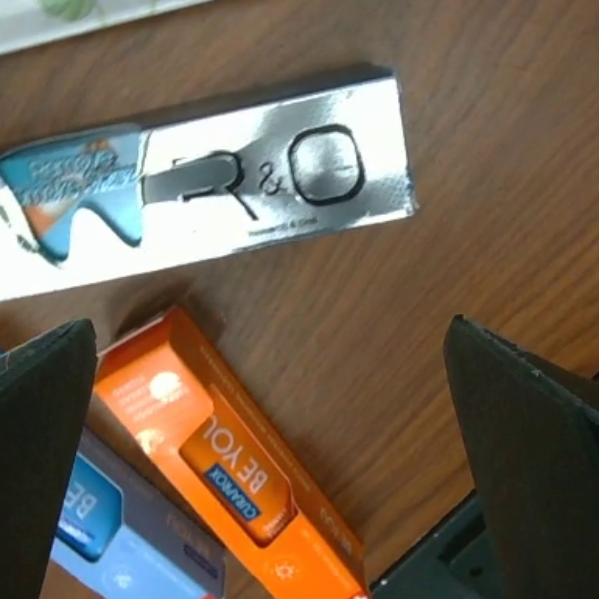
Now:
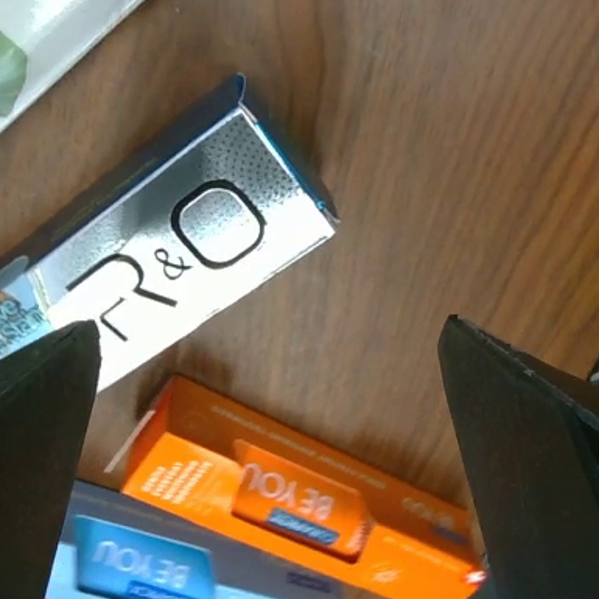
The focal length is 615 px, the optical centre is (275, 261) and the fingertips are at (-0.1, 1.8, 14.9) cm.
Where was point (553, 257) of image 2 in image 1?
[532, 330]
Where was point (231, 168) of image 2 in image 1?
[360, 124]
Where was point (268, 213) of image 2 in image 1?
[369, 175]
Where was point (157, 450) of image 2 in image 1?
[147, 358]
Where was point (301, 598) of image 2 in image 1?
[191, 570]
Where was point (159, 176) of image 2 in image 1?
[301, 103]
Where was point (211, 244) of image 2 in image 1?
[311, 178]
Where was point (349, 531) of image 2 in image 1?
[271, 513]
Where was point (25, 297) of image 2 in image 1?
[127, 154]
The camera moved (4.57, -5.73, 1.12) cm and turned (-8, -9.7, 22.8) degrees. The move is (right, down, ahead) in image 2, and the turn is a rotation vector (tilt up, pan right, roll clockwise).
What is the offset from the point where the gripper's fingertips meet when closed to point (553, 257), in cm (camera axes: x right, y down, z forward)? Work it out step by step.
Match in image 1: (532, 330)
Lens distortion: small
With the camera's turn undone = (532, 330) rotated by (8, 9.7, -22.8) degrees = (654, 111)
Disparity in y = 111 - 257 = -146 px
Pixels from centre = 111 - 261 = -150 px
Depth = (focal length × move down - pixels from centre × move ahead) / disparity = (615 × (-5.73) - (-150) × 1.12) / (-146) = (-3523.95 - (-168)) / (-146) = -3355.95 / (-146) = 23.0 cm
Right of the camera = (x - centre x) × depth / focal length = (553 - 275) × 23.0 / 615 = 10.4 cm
Down from the camera = (y - centre y) × depth / focal length = (257 - 261) × 23.0 / 615 = -0.1 cm
Offset = (right, down, depth) - fingertips = (10.4, -0.1, 23.0) - (-0.1, 1.8, 14.9) = (10.5, -1.9, 8.1) cm
If I closed now, would that point be between the fingertips? no
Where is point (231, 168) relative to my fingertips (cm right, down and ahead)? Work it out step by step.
Match in image 1: (360, 124)
Lens distortion: small
With the camera's turn undone = (360, 124) rotated by (8, 9.7, -22.8) degrees = (390, -19)
Disparity in y = -19 - 168 = -187 px
Pixels from centre = -19 - 261 = -280 px
Depth = (focal length × move down - pixels from centre × move ahead) / disparity = (615 × (-5.73) - (-280) × 1.12) / (-187) = (-3523.95 - (-313.6)) / (-187) = -3210.35 / (-187) = 17.2 cm
Right of the camera = (x - centre x) × depth / focal length = (231 - 275) × 17.2 / 615 = -1.2 cm
Down from the camera = (y - centre y) × depth / focal length = (168 - 261) × 17.2 / 615 = -2.6 cm
Offset = (right, down, depth) - fingertips = (-1.2, -2.6, 17.2) - (-0.1, 1.8, 14.9) = (-1.1, -4.4, 2.3) cm
If I closed now, would that point be between the fingertips? no
